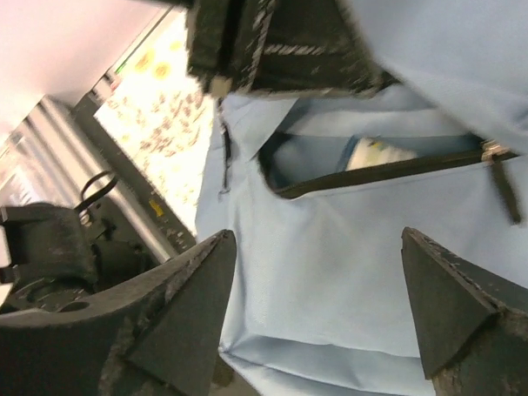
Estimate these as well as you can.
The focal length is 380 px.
Q1. Which side, right or left, should the arm veer to avoid clipping the bag located at (x=504, y=52)?
1) right
2) left
A1. 2

Q2. A crop window starts centred on the image; to bring it closer to the bag located at (x=504, y=52), should it slide right or left?
1) left
2) right
A2. 2

